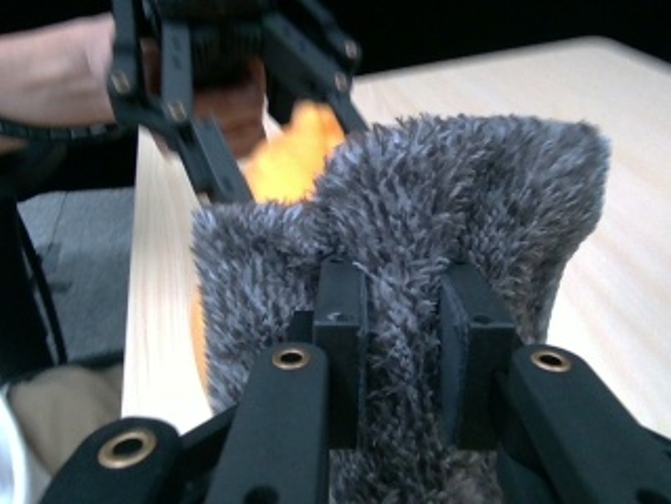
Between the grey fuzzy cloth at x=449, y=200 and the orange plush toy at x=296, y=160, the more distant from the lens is the orange plush toy.
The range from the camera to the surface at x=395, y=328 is 8.5 cm.
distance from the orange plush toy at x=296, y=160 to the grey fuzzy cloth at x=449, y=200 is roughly 6.8 cm
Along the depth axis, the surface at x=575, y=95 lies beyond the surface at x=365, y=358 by 41.2 cm.
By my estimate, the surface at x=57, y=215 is 159.6 cm from the camera.
